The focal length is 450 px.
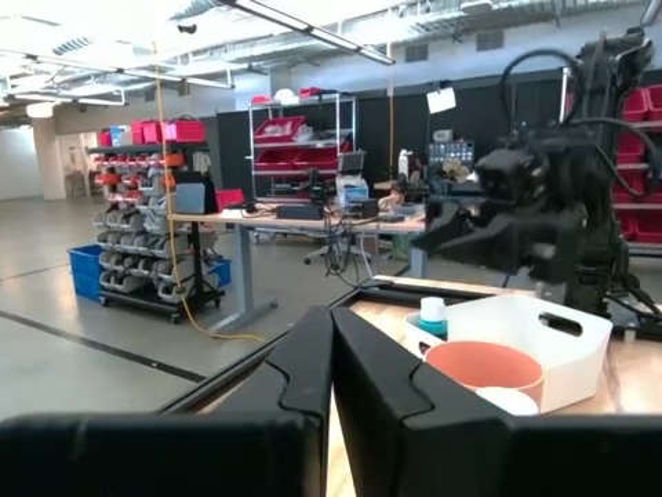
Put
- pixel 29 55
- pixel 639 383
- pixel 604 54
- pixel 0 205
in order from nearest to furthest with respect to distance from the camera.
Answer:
pixel 639 383 → pixel 604 54 → pixel 29 55 → pixel 0 205

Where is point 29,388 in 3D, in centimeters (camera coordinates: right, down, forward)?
(-153.9, 71.6, 212.5)

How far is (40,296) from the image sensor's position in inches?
140.06

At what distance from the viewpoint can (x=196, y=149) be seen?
295.6 cm

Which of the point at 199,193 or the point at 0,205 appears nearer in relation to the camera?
the point at 199,193

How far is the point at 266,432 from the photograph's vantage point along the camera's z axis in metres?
0.034

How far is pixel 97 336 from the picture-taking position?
277.1cm

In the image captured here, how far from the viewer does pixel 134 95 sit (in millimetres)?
5285

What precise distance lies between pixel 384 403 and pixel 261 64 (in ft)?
19.432

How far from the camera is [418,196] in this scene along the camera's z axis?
2474 mm

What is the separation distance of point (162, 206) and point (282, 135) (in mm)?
2541

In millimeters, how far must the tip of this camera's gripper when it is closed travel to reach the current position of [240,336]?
2790

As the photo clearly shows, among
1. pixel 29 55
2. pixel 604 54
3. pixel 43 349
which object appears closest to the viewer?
pixel 604 54

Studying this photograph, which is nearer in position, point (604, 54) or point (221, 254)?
point (604, 54)

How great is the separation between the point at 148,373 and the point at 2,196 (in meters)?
4.499

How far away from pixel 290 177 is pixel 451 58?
2170 millimetres

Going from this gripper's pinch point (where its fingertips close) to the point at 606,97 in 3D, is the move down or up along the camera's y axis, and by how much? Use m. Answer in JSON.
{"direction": "up", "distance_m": 0.211}

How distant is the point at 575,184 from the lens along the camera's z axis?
51.0 cm

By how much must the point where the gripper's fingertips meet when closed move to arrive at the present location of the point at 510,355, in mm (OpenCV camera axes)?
(129, 57, 223)

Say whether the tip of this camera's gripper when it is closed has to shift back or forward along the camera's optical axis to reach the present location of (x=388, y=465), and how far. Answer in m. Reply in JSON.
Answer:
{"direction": "back", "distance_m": 0.045}

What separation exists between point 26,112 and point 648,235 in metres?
6.488

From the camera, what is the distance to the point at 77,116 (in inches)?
206.82

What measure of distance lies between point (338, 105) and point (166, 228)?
2.760 meters

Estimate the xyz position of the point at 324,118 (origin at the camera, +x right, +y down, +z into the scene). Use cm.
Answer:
(-8.4, -146.9, 505.8)

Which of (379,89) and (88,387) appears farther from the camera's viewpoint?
(379,89)

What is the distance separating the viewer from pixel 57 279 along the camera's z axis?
13.294 ft

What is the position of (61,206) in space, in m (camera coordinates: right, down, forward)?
(-3.471, -0.543, 5.428)
